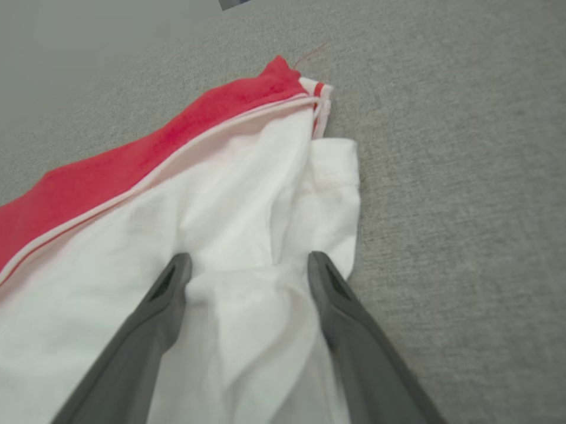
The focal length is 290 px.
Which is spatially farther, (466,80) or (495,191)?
(466,80)

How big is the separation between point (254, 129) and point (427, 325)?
0.089 metres

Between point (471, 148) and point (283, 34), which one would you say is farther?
point (283, 34)

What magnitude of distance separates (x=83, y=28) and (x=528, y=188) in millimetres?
651

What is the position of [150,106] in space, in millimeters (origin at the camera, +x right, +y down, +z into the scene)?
(-84, -67, 175)

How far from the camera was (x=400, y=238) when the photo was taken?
0.322 ft

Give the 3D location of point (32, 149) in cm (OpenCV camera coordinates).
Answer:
(-18.4, -4.6, 18.9)

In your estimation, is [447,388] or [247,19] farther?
[247,19]

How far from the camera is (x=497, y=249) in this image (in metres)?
0.091

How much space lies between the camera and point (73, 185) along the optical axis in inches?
5.30

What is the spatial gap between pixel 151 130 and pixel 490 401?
177 mm

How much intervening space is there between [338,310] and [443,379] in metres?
0.031

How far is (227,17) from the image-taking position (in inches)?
9.17

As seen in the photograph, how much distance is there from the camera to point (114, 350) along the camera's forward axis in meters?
0.061

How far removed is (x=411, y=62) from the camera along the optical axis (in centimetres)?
14.0

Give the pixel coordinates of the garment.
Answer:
(104, 265)

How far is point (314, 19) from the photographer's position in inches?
7.37

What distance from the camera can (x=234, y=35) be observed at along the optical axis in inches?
8.08
